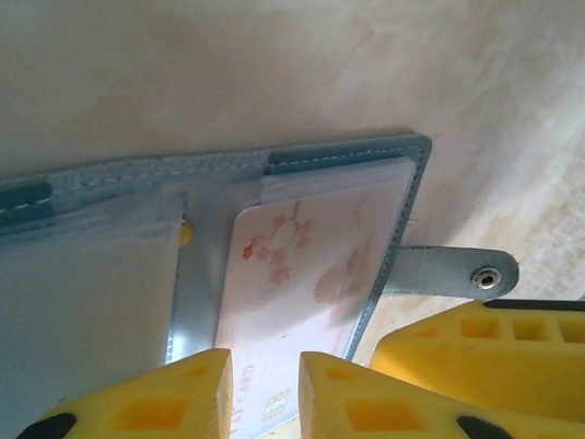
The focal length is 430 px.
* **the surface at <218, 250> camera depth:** 3.4 inches
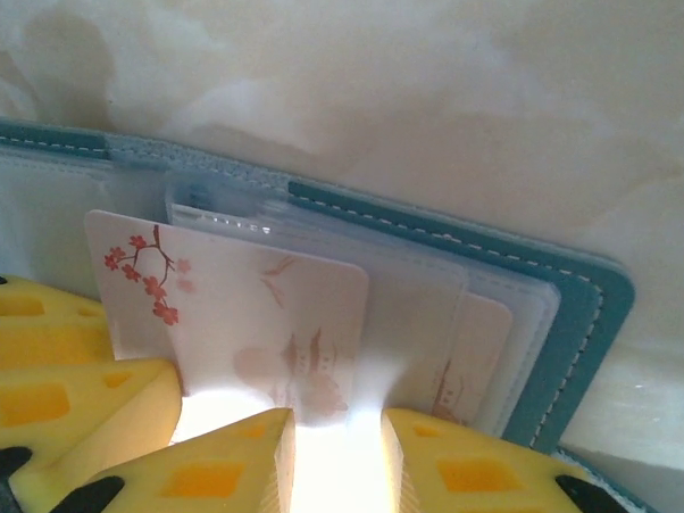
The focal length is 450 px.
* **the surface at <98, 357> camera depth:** 3.9 inches
